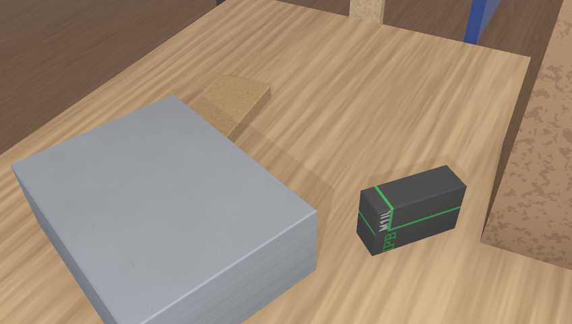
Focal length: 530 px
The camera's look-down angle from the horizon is 41°.
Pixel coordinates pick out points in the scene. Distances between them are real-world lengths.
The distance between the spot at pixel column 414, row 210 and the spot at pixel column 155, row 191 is 14.0 centimeters.
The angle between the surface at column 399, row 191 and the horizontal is 0°.
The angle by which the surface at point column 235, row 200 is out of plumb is 90°.
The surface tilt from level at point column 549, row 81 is 90°.
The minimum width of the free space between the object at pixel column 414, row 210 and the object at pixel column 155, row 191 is 3.4 centimeters.
